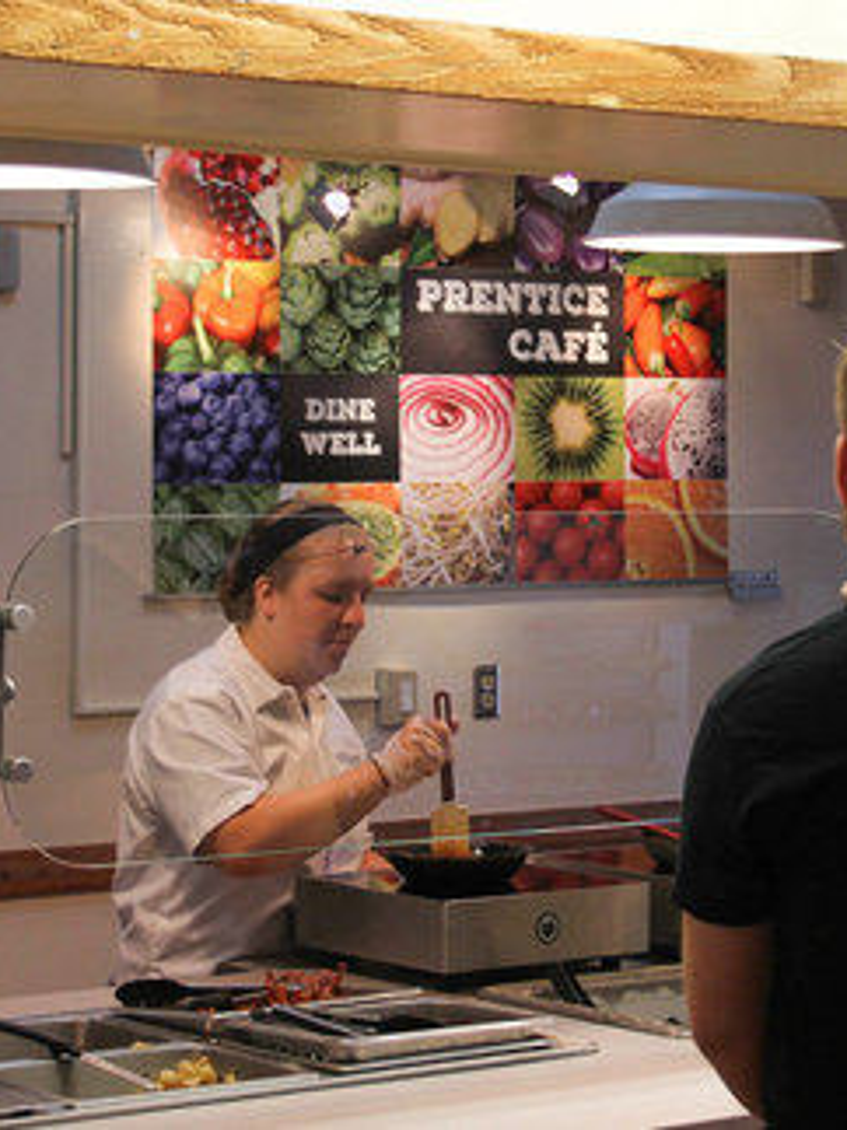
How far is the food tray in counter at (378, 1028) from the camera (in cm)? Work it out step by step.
Opposite edges: (213, 1024), (545, 1036)
Physical size ≈ 36.7 cm
Apparent size = √((545 - 213)² + (1036 - 1024)²) = 332 px
Focal length ≈ 2510 px
Depth = focal length · physical size / apparent size = 2510 · 36.7 / 332 = 277.5 cm
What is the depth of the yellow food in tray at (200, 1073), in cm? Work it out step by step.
Opposite edges: (155, 1081), (234, 1072)
Physical size ≈ 8.3 cm
Apparent size = √((234 - 155)² + (1081 - 1072)²) = 80 px
Depth = focal length · physical size / apparent size = 2510 · 8.3 / 80 = 260.4 cm
